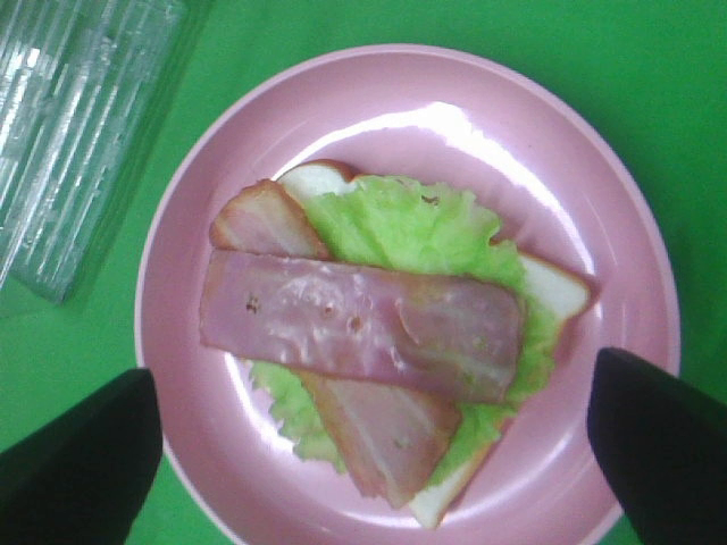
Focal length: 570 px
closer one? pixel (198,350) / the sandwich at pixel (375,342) The sandwich at pixel (375,342)
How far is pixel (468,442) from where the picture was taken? Roughly 202 millimetres
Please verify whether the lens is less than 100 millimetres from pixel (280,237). No
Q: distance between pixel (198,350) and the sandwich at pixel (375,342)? Roughly 97 millimetres
